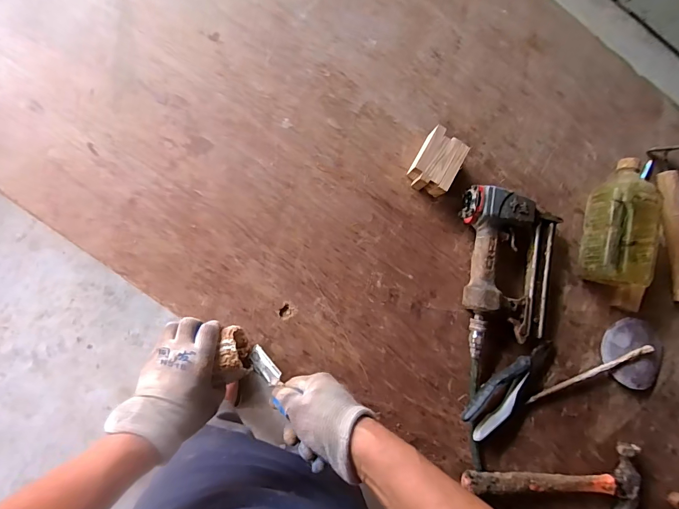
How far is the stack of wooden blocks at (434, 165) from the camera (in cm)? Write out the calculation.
Edge pixels: (446, 129), (412, 188)
True size parallel to the image plane: about 10.9 cm
Size in pixels = sqrt((446 - 412)^2 + (188 - 129)^2) = 68 px
Focal length: about 360 px
Depth = focal length * true size / size in pixels = 360 * 10.9 / 68 = 57.7 cm
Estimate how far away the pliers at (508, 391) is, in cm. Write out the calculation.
Edge pixels: (466, 422), (550, 343)
True size parallel to the image plane: about 18.1 cm
Size in pixels = sqrt((550 - 466)^2 + (422 - 343)^2) = 115 px
Depth = focal length * true size / size in pixels = 360 * 18.1 / 115 = 56.7 cm
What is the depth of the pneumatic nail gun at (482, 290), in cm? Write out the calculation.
Edge pixels: (518, 193), (518, 344)
True size parallel to the image plane: about 24.0 cm
Size in pixels = 344 - 193 = 151 px
Depth = focal length * true size / size in pixels = 360 * 24.0 / 151 = 57.2 cm
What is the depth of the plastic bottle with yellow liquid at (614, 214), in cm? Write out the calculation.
Edge pixels: (631, 157), (613, 285)
True size parallel to the image plane: about 21.5 cm
Size in pixels = sqrt((631 - 613)^2 + (285 - 157)^2) = 129 px
Depth = focal length * true size / size in pixels = 360 * 21.5 / 129 = 60.0 cm
